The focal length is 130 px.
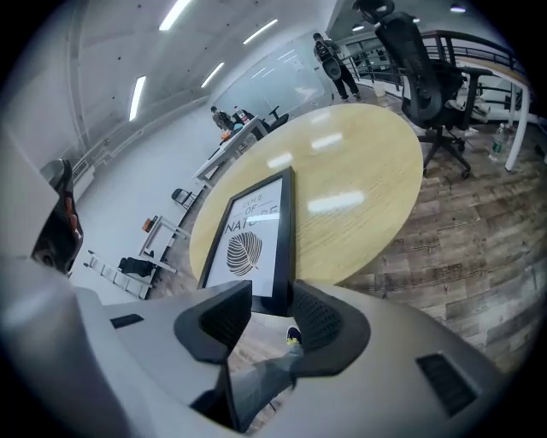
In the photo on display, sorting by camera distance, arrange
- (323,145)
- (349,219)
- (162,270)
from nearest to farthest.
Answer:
(349,219)
(323,145)
(162,270)

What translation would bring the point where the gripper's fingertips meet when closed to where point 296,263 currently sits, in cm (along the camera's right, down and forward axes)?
(3.2, -0.4, 2.1)

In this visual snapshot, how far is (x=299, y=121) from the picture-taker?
39.2 cm

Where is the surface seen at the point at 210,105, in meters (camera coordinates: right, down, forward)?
(-2.836, -5.152, 4.587)

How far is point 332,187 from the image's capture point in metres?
0.155

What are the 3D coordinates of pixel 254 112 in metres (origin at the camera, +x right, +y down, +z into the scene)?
(-0.741, -4.421, 4.614)

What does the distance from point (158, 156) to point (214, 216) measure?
4.735m

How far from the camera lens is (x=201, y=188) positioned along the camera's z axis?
422.5cm

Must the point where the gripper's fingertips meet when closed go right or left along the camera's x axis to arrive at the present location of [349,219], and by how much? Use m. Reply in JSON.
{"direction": "right", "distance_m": 0.085}

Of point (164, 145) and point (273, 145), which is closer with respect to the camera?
point (273, 145)

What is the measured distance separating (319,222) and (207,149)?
5734 mm

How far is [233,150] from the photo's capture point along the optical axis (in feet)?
3.068

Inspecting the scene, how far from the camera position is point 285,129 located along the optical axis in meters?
0.424

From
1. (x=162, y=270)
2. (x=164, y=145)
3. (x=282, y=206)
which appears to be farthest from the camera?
(x=164, y=145)

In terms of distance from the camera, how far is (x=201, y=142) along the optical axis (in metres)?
4.284

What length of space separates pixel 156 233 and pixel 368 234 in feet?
9.164

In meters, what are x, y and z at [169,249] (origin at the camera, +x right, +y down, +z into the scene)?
(-2.797, 0.904, 2.955)

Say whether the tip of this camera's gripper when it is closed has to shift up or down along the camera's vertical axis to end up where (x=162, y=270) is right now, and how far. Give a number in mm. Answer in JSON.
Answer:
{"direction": "down", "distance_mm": 1246}

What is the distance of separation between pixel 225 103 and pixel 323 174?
22.530 ft

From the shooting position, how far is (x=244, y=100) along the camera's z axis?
13.987ft

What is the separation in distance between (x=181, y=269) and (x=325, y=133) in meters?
2.589

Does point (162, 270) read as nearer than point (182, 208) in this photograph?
Yes

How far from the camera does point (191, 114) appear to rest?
3876 mm

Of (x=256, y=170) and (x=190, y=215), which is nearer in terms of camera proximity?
(x=256, y=170)

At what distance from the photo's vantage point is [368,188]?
0.122 meters

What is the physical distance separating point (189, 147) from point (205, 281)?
211.81 inches

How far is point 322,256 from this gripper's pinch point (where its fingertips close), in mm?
59
